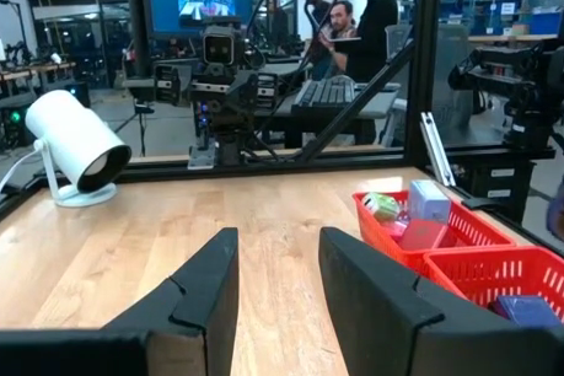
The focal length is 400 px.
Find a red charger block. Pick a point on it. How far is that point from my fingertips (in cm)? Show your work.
Where the fingertips would meet: at (277, 240), depth ≈ 11.0 cm
Red charger block: at (426, 232), depth ≈ 42.3 cm
Ahead = object depth − fingertip depth = 42.3 − 11.0 = 31.3 cm
Right of the fingertips ≈ 18.9 cm
Down from the fingertips ≈ 4.7 cm
Total distance = √(ahead² + right² + down²) = √(31.3² + 18.9² + 4.7²) = 36.9 cm
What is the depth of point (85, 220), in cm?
60.2
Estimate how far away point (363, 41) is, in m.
2.50
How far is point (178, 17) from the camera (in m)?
1.18
